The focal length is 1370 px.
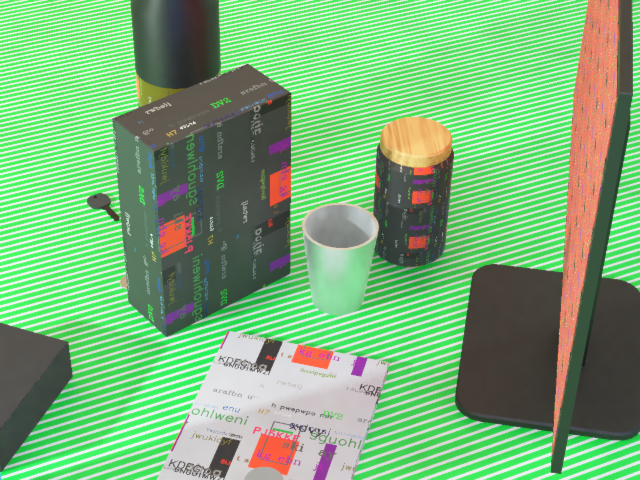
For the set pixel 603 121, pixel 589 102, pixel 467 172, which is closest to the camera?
pixel 603 121

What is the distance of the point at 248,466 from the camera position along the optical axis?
1177mm

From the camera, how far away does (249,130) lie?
49.17 inches

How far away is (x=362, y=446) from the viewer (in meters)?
1.211

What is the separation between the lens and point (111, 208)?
147.7cm

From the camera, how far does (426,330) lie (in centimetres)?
133.3

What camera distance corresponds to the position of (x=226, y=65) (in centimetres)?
171.3

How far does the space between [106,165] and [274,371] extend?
392 mm

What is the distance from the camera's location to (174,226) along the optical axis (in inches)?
49.09

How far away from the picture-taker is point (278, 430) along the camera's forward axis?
121.1 cm

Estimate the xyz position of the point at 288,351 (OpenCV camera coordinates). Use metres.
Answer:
(-0.030, 0.105, 1.291)

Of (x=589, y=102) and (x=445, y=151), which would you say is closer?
(x=589, y=102)

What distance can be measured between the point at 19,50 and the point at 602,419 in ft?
2.958

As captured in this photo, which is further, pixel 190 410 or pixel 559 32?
pixel 559 32

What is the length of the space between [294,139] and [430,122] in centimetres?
26.2

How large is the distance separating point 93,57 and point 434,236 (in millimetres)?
569

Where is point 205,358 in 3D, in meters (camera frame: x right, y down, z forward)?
(-0.108, 0.112, 1.296)
